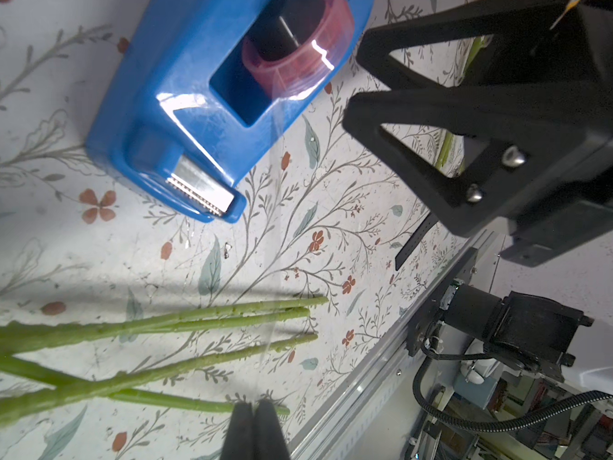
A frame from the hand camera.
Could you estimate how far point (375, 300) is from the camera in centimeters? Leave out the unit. 31.8
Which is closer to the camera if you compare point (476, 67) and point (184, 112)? point (184, 112)
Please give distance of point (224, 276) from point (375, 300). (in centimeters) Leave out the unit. 20.1
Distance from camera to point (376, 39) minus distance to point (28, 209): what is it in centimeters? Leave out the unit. 7.2
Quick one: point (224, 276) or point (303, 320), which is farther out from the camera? point (303, 320)
